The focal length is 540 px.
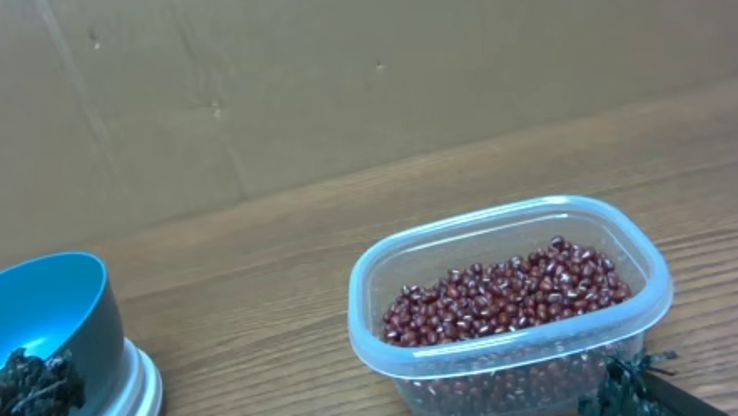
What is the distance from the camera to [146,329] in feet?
1.528

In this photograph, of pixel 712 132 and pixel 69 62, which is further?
pixel 69 62

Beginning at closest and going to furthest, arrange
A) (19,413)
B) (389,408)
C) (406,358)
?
(19,413) → (406,358) → (389,408)

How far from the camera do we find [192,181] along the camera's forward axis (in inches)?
25.36

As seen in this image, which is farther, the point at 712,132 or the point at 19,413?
the point at 712,132

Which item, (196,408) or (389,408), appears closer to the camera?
(389,408)

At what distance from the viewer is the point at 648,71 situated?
23.52 inches

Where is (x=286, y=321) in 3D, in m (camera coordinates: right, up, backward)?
(-0.065, -0.088, -0.424)

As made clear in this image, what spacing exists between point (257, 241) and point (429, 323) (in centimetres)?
28.2

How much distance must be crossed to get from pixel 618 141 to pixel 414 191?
0.201m

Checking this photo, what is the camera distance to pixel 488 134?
2.053ft

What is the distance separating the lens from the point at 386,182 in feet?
1.946

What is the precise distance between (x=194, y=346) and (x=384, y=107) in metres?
0.328

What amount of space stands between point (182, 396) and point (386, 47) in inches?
15.54

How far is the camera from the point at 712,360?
0.986ft

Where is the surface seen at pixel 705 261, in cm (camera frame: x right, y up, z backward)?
(21.8, -3.4, -36.4)

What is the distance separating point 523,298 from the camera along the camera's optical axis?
315 mm

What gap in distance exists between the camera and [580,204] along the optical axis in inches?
12.97

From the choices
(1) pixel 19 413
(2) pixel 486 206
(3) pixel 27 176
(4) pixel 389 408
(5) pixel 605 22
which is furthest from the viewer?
(3) pixel 27 176

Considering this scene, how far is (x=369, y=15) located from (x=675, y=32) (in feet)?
1.055

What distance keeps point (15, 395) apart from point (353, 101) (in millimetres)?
549

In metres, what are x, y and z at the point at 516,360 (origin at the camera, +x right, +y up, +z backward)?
(0.066, -0.069, -0.252)

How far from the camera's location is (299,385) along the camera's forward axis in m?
0.361
